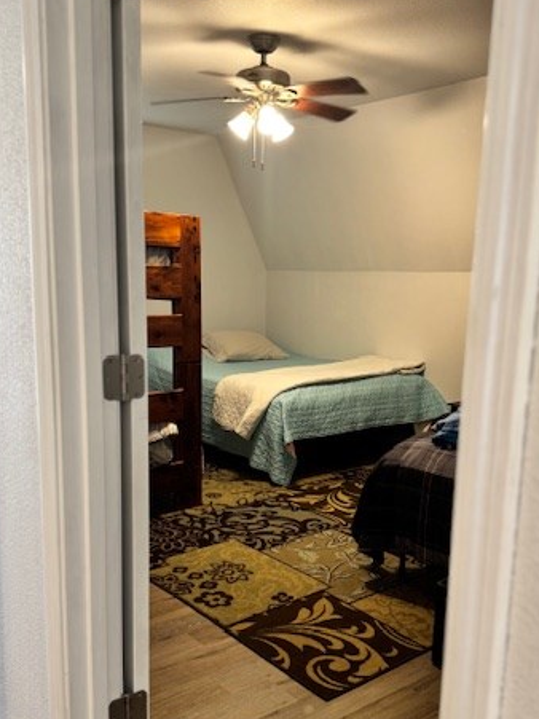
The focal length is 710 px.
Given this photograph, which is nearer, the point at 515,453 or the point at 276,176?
the point at 515,453

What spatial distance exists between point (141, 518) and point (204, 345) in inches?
174

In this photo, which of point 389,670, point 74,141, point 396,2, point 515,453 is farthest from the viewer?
point 396,2

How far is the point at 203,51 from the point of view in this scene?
381 cm

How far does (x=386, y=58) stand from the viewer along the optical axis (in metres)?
3.78

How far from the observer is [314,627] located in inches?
104

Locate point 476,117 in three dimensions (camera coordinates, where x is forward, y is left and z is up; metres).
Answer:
(4.23, -1.21, 1.41)

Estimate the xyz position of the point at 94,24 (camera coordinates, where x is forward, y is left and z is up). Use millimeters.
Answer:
(1319, 308, 590)

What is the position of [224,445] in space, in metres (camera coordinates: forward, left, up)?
(4.79, 0.31, -0.59)

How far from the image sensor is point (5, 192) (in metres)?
1.49

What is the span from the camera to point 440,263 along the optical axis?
5243 mm

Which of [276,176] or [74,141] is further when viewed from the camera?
[276,176]

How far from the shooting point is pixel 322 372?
499 centimetres

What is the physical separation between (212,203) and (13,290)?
16.1ft

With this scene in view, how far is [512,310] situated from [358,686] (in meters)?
1.97

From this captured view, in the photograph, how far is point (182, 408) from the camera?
389cm

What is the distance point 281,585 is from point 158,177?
12.8 ft

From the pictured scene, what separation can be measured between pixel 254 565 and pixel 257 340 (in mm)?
3110

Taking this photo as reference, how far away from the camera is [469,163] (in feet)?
14.8

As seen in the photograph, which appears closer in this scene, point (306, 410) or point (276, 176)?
point (306, 410)

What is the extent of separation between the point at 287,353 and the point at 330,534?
120 inches

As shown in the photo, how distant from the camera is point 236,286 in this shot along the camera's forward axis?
648cm

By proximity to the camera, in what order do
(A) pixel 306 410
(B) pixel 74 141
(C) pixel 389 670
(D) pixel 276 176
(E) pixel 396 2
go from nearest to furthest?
(B) pixel 74 141 < (C) pixel 389 670 < (E) pixel 396 2 < (A) pixel 306 410 < (D) pixel 276 176
